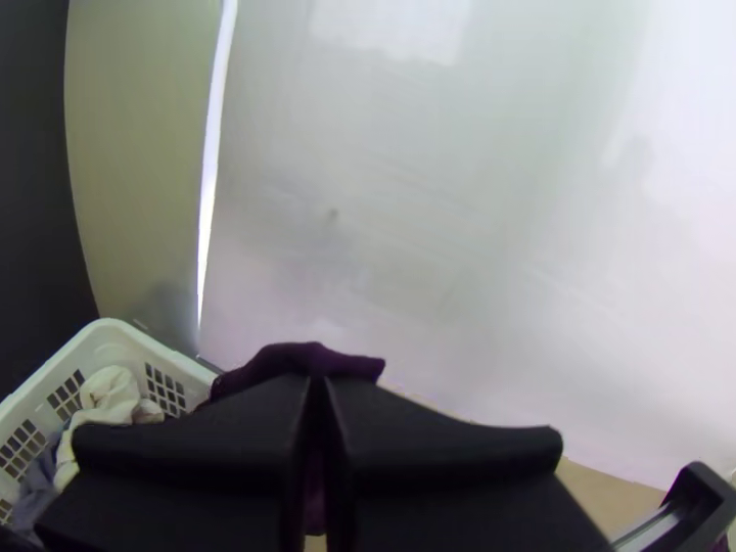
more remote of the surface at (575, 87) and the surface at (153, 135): surface at (153, 135)
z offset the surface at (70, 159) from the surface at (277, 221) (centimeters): 10.5
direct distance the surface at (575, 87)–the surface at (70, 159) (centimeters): 118.0
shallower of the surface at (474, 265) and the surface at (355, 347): surface at (474, 265)
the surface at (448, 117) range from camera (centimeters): 44.3
